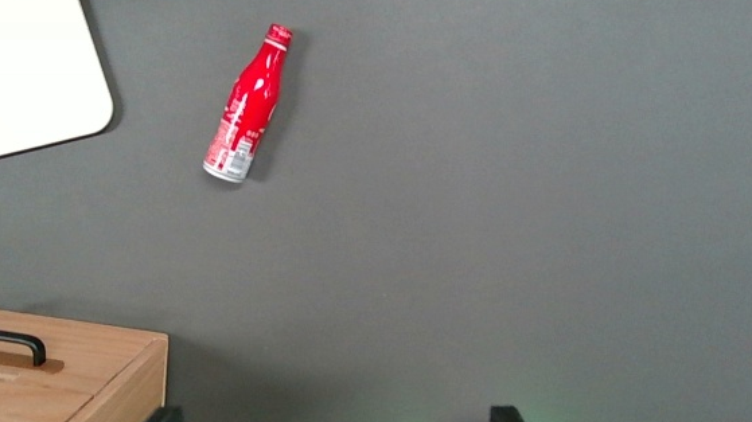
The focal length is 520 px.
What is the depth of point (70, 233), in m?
0.671
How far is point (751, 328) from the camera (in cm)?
70.7
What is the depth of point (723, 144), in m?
0.652
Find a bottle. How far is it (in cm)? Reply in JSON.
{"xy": [248, 110], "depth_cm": 59.1}
